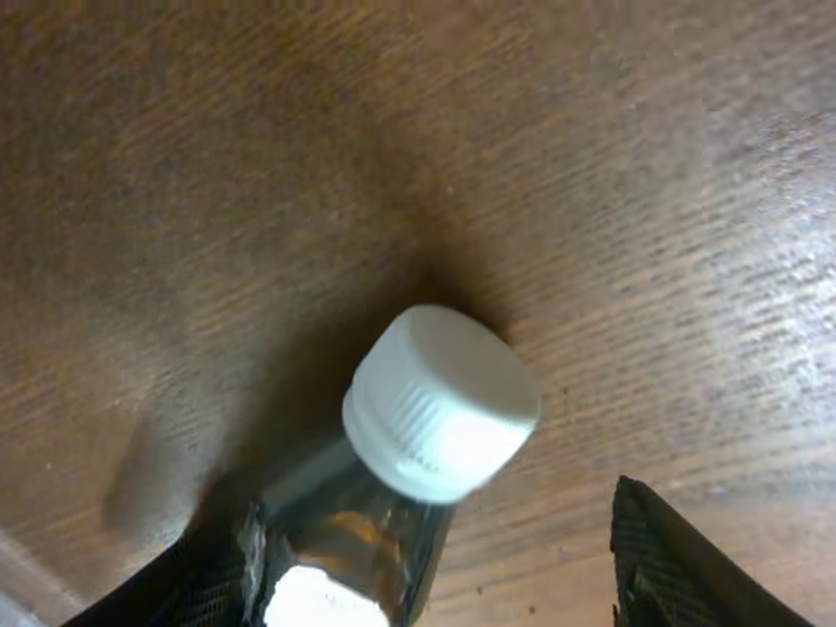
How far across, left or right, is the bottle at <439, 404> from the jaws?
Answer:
Right 0.4 centimetres.
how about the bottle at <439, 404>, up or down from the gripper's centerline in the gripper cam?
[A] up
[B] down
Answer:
[A] up
